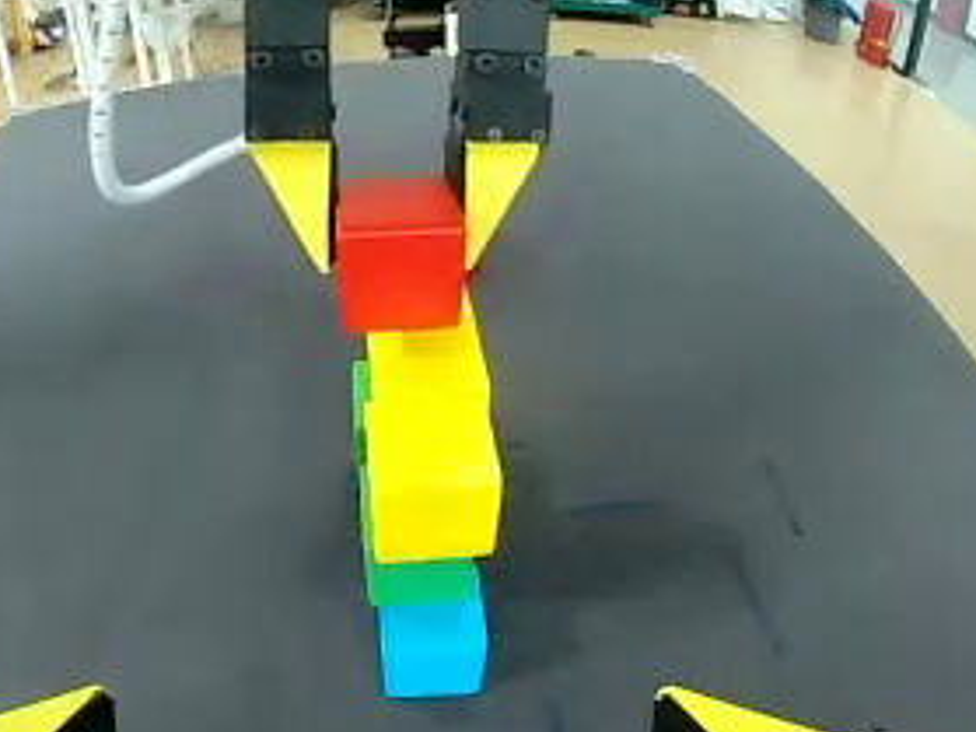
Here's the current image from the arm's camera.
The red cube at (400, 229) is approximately 3.1 cm in width.
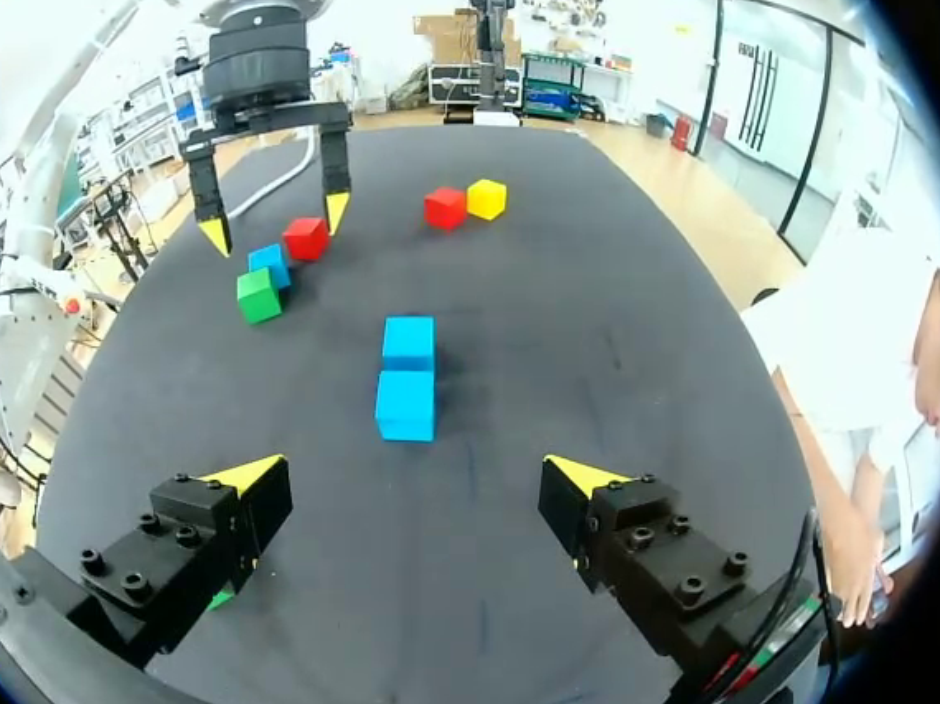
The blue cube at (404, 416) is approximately 3.0 cm in width.
